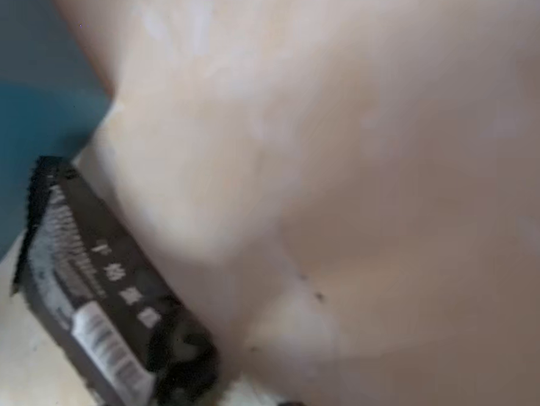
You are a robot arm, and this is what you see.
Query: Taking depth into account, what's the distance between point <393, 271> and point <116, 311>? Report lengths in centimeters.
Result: My estimate is 6.7 cm.
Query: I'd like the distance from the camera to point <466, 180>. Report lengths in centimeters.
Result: The camera is 8.5 cm from point <466, 180>.
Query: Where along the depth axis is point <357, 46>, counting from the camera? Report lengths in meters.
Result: Depth: 0.092 m.
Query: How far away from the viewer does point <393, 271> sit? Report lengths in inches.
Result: Its depth is about 3.6 in.
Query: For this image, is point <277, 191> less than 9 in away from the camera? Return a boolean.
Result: true
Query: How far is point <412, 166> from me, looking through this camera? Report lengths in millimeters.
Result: The camera is 89 mm from point <412, 166>.
